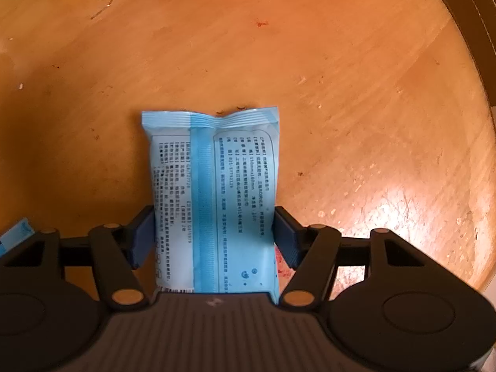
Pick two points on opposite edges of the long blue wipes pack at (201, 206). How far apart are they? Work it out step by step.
Actual span ≈ 5.4 cm
Edge pixels: (154, 208), (274, 204)
Span in the image = √((274 − 154)² + (208 − 204)²) = 120 px
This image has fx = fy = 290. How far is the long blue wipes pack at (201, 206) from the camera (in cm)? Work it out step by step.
Depth = focal length × actual span / span in the image = 290 × 5.4 / 120 = 13.1 cm
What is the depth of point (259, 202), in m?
0.128
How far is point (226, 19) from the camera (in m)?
0.188
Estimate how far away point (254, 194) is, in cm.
12.9
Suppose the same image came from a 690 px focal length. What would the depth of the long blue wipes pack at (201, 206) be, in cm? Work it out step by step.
Depth = focal length × actual span / span in the image = 690 × 5.4 / 120 = 31.1 cm
